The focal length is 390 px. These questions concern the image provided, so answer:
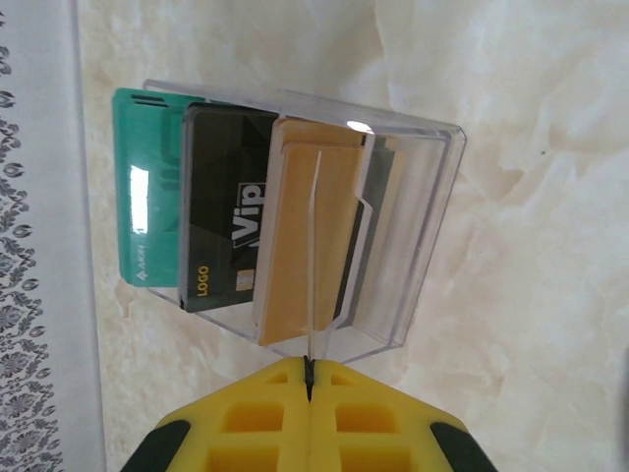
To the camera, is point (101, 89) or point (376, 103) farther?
point (101, 89)

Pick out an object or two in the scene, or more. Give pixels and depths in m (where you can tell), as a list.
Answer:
- teal card [147,187]: 0.168 m
- black card [221,216]: 0.161 m
- clear stand [418,221]
- tan card [290,246]: 0.148 m
- thin pale card [312,265]: 0.155 m

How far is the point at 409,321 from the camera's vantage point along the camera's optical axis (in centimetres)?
18.3

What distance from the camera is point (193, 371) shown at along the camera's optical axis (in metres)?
0.316

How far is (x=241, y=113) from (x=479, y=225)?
0.103 meters

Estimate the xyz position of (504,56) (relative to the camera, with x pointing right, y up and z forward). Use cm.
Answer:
(6.9, 6.5, 13.5)

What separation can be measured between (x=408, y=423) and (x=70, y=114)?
39.3 centimetres

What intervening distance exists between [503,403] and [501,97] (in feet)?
0.413

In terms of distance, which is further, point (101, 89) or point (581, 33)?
point (101, 89)

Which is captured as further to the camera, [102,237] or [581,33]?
[102,237]

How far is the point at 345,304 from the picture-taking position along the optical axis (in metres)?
0.168

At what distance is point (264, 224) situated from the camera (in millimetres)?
147

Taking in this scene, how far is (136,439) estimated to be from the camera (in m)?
0.425

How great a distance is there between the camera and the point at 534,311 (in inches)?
5.87

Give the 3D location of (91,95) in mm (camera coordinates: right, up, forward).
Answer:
(-174, 115, 308)

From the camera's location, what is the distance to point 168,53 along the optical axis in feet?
0.790

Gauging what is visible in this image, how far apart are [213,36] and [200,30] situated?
0.042ft

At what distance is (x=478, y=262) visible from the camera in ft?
0.517
